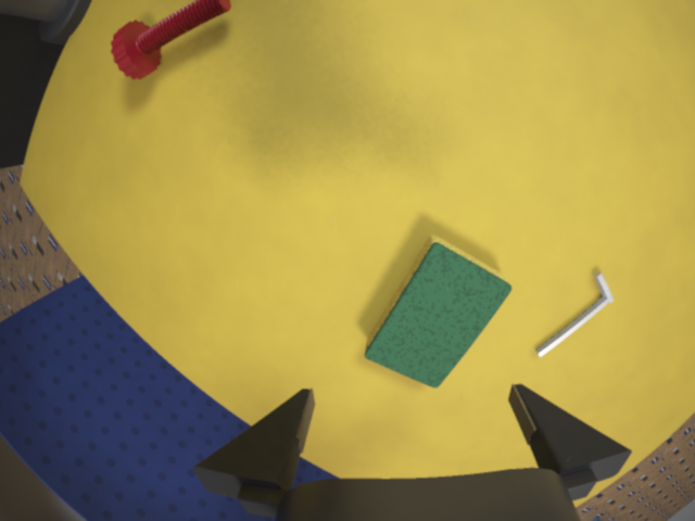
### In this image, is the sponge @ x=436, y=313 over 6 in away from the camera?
yes

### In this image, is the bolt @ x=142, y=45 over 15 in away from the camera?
no

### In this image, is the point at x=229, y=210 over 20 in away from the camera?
no

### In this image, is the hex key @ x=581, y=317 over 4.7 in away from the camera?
yes

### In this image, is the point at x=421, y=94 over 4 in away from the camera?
yes

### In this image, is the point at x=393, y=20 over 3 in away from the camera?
yes

